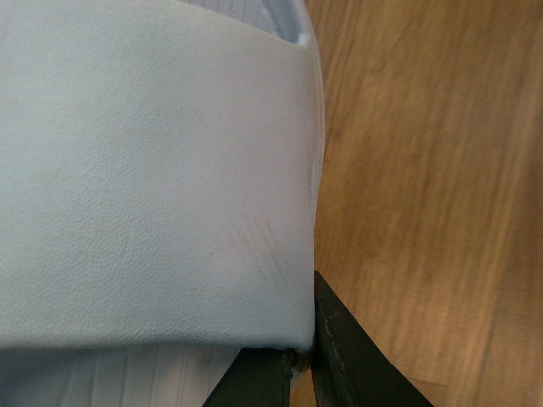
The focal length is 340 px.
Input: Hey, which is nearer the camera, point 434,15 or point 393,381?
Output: point 393,381
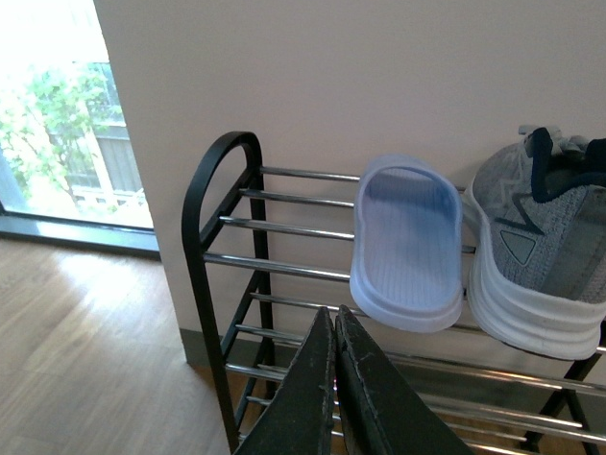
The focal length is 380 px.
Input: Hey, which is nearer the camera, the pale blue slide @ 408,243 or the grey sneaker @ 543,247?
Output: the grey sneaker
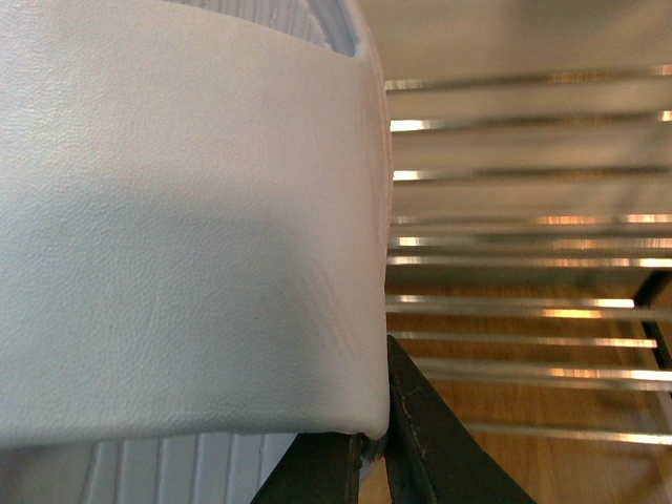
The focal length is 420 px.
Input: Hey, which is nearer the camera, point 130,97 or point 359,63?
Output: point 130,97
